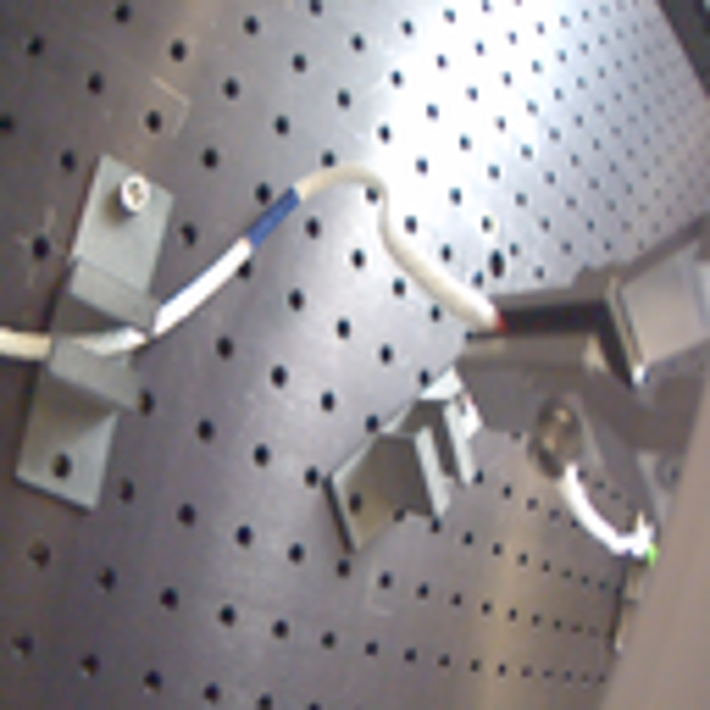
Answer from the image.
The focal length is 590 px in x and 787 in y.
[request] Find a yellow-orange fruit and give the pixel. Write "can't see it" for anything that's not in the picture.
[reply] can't see it
[request] Taking depth into account, what's the distance between the point at (496,224) and the point at (496,263)?
[reply] 0.7 in
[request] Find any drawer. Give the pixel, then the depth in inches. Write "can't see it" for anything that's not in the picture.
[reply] can't see it
